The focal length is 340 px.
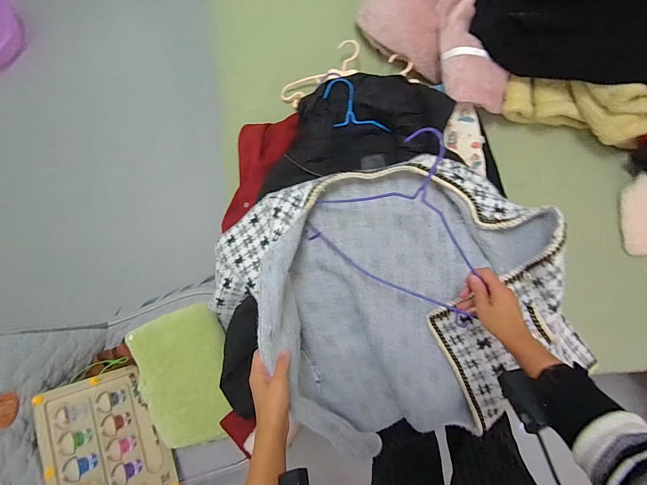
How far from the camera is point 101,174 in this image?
77.65 inches

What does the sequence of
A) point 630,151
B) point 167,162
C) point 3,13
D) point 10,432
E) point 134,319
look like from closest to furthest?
point 10,432
point 630,151
point 134,319
point 3,13
point 167,162

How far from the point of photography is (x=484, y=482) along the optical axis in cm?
62.3

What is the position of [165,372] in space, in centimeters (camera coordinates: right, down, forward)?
(-33.5, 27.5, 71.5)

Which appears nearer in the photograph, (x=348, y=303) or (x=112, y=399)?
(x=348, y=303)

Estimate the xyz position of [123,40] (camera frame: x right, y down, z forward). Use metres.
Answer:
(-1.151, -1.159, 1.944)

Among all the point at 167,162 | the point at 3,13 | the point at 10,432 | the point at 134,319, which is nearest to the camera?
the point at 10,432

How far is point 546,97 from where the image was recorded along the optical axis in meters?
0.705

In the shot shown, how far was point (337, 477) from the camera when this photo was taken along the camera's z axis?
47.02 inches

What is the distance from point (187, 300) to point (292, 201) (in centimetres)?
40.0

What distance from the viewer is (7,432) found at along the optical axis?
0.621 m

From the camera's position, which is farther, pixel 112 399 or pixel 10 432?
pixel 112 399

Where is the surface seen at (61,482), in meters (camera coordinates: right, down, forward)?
(-0.490, 0.450, 0.632)

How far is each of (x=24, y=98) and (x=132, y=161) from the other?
566 mm

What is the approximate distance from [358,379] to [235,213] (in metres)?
0.451

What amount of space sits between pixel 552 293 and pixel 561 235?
10.3 centimetres

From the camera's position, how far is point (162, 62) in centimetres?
203.7

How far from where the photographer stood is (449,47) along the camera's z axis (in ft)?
2.284

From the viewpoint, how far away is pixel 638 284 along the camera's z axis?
751mm

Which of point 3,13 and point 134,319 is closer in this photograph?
point 134,319

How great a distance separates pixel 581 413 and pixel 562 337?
0.391 metres

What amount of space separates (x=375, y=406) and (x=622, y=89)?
756mm

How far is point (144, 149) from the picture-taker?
2.108 metres
